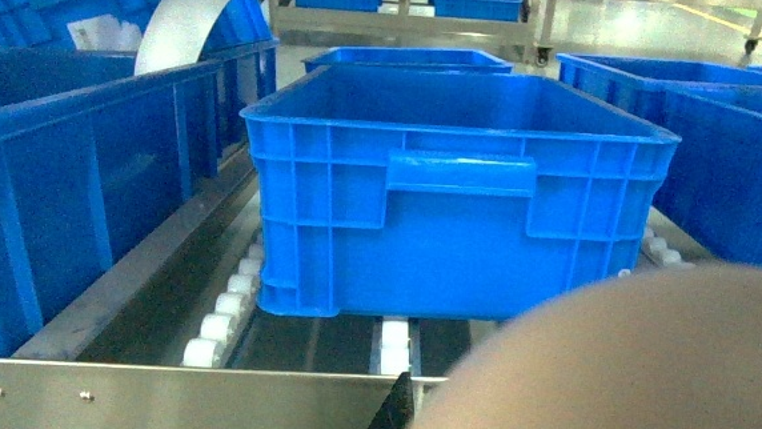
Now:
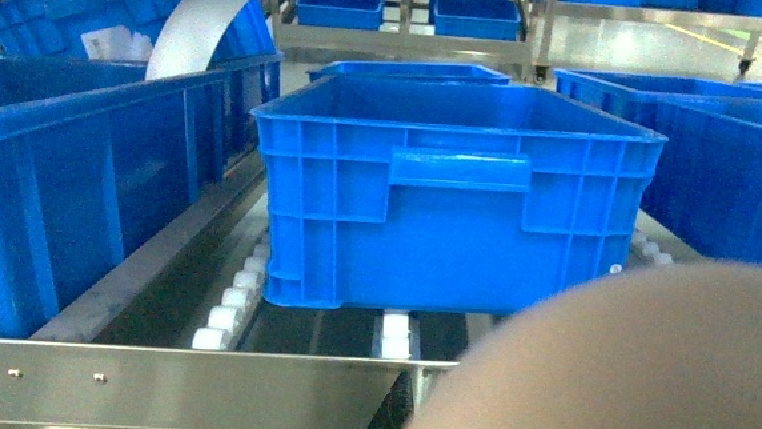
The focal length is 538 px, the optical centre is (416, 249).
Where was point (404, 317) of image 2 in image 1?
[403, 324]
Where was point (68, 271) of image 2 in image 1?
[52, 278]
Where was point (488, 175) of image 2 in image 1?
[491, 179]
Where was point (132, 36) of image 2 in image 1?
[121, 25]
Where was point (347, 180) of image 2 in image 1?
[342, 185]
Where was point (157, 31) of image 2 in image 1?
[146, 20]
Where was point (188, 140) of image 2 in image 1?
[179, 136]
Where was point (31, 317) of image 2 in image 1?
[13, 332]
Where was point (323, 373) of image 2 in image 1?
[316, 389]
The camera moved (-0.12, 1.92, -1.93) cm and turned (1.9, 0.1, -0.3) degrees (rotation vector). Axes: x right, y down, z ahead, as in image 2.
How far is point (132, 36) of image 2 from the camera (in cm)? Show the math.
In image 1: (121, 25)
Lens distortion: small
Without the rotation = (121, 25) rotated by (-1.9, -0.1, 0.3) degrees = (125, 44)
Parallax in y = 44 - 36 = 8 px, too small to triangulate
Depth by eye ≈ 80.8 cm
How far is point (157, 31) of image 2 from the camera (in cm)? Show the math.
In image 1: (146, 20)
Lens distortion: small
Without the rotation = (146, 20) rotated by (-1.9, -0.1, 0.3) degrees = (150, 39)
Parallax in y = 39 - 31 = 8 px, too small to triangulate
Depth by eye ≈ 83.2 cm
